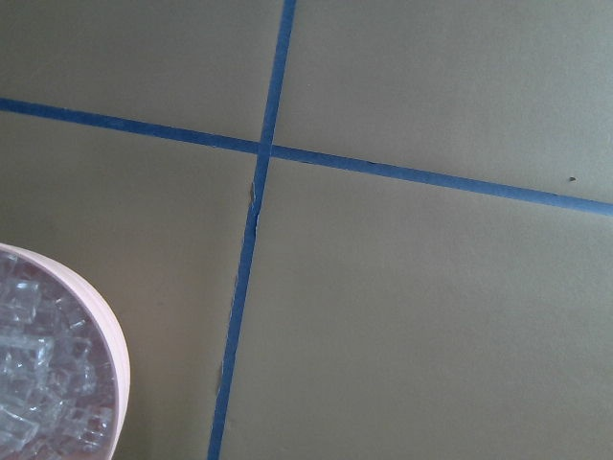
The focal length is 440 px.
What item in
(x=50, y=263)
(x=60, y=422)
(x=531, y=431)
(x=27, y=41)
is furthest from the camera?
(x=531, y=431)

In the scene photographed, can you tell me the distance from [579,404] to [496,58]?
306 mm

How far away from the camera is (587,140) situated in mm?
376

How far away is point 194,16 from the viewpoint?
360mm

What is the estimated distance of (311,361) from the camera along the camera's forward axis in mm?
373

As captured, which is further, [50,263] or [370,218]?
[370,218]

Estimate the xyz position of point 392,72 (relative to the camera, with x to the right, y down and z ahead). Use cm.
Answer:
(7.0, -13.0, 36.8)

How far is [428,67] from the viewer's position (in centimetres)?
36.9

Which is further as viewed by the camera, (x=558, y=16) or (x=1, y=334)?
(x=558, y=16)

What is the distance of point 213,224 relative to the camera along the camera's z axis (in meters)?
0.37

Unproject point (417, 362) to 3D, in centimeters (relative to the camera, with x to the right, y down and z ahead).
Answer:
(9.3, 11.4, 37.6)

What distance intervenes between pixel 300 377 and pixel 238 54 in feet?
0.89

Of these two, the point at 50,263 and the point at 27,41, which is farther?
the point at 27,41

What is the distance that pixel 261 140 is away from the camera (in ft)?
1.20

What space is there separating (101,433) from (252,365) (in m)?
0.12

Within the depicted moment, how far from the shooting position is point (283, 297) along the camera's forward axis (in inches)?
14.57

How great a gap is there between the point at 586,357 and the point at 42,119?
1.637 ft

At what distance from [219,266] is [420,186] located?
18.1 centimetres

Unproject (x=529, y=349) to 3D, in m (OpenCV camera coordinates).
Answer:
(0.190, 0.104, 0.380)

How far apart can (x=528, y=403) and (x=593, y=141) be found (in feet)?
0.76

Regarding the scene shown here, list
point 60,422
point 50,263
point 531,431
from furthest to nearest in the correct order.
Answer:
point 531,431 > point 60,422 > point 50,263

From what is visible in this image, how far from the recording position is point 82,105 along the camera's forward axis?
14.11 inches

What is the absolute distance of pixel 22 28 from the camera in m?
0.35
